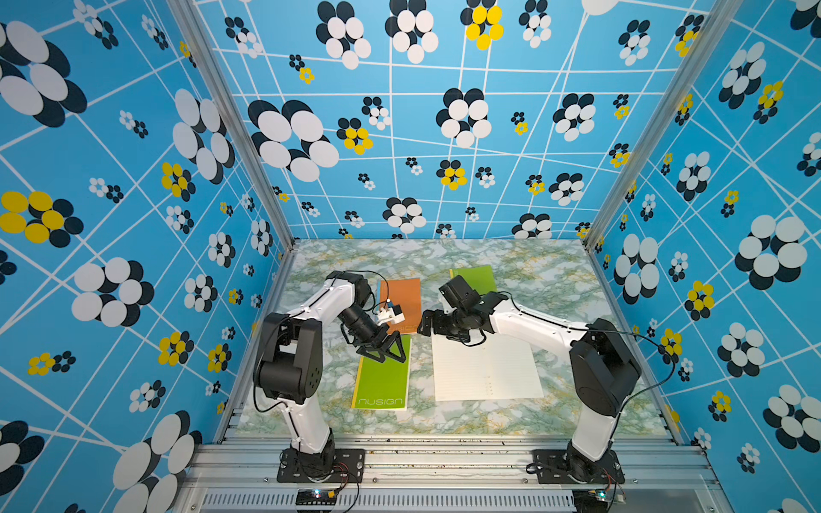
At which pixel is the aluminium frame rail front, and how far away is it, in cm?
(280, 475), 74.0 cm
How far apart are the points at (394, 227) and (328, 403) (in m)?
0.667
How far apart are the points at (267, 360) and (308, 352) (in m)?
0.069
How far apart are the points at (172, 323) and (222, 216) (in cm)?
33.1
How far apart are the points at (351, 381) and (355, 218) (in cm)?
59.7
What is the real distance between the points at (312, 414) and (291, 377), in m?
0.141
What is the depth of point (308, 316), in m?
0.529
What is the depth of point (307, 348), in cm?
49.0
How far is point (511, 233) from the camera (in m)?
1.245
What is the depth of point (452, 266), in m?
1.159
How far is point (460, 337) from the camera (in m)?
0.778
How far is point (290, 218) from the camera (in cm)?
118.3
